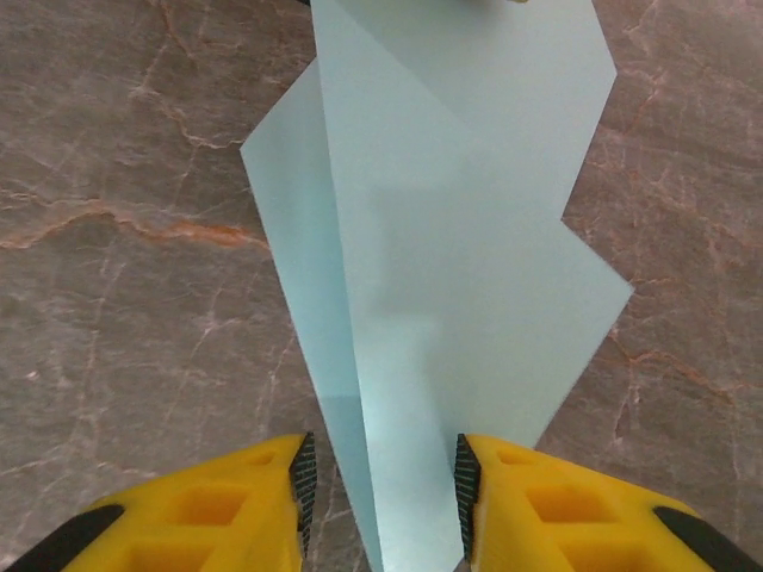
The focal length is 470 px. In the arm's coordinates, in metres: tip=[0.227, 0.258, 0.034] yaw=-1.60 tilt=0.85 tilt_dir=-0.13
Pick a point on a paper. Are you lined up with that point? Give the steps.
Paper: pixel (451, 310)
Going straight down, the gripper lands at: (379, 459)
Offset right in the image ≈ 0.020 m
Offset up in the image ≈ 0.038 m
Image right, in the arm's axes = (cos(yaw), sin(yaw)) = (cos(-1.60), sin(-1.60)) = (-0.029, -1.000)
Image up, in the arm's axes = (-sin(yaw), cos(yaw)) = (1.000, -0.029)
Move = offset right × image right + offset up × image up = 0.020 × (-0.029, -1.000) + 0.038 × (1.000, -0.029) = (0.037, -0.021) m
Goal = tip + move = (0.227, 0.258) + (0.037, -0.021) = (0.264, 0.237) m
Distance to move = √(0.037² + (-0.021)²) = 0.043 m
Lined up (within 0.02 m)? 0.043 ≥ 0.02, so no
